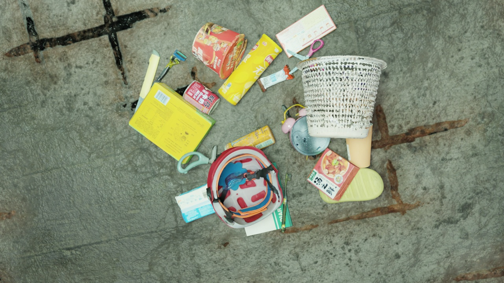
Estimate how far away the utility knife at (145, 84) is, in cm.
110.6
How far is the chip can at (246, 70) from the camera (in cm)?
104.2
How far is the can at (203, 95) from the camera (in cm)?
106.9
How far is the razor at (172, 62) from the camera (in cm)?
109.3
